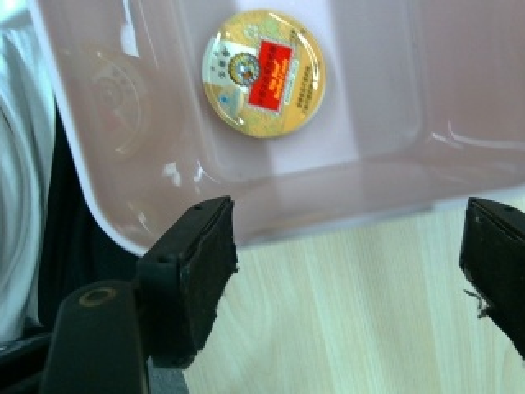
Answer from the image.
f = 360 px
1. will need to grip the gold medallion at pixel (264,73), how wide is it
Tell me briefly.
The gold medallion at pixel (264,73): about 68 mm.
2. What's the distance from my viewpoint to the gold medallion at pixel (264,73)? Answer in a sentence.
The gold medallion at pixel (264,73) sits about 199 mm away.
